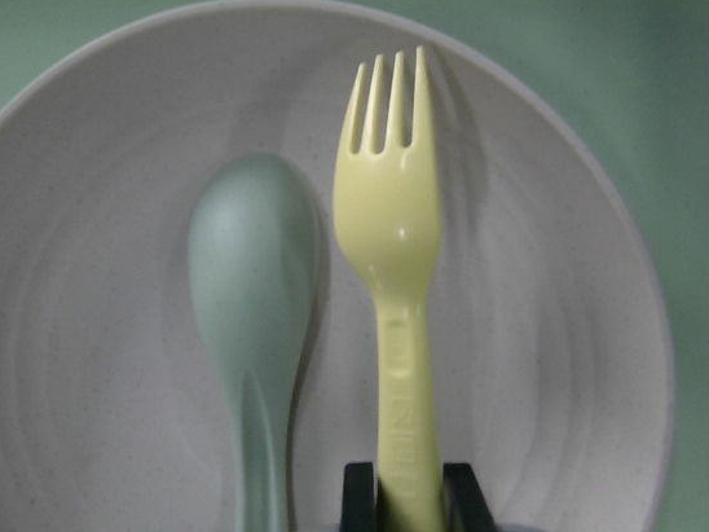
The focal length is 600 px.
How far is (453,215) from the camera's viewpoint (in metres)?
0.17

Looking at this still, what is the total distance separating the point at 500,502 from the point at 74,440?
0.412ft

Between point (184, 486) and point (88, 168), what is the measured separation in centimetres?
9.6

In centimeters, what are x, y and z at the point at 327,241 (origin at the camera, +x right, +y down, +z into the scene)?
(-0.8, -0.7, 17.2)

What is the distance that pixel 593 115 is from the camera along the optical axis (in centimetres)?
17.1

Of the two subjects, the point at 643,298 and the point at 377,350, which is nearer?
the point at 643,298

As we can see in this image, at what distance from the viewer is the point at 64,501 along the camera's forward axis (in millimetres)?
174

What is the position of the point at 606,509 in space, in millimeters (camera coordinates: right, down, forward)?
(66, 63, 153)

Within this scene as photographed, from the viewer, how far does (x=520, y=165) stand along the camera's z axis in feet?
0.51

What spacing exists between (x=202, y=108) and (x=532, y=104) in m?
0.09

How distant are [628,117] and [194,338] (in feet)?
0.46

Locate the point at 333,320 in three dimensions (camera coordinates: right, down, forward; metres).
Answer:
(-0.006, 0.016, 0.172)

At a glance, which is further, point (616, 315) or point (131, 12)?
point (131, 12)

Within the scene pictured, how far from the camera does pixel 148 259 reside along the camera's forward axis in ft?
0.58

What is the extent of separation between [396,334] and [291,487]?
0.06 meters

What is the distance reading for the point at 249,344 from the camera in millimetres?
159

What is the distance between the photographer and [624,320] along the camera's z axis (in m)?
0.15

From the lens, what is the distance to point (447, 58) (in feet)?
0.48

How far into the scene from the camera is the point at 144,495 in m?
0.18

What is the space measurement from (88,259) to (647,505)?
163mm

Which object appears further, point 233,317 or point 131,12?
point 131,12
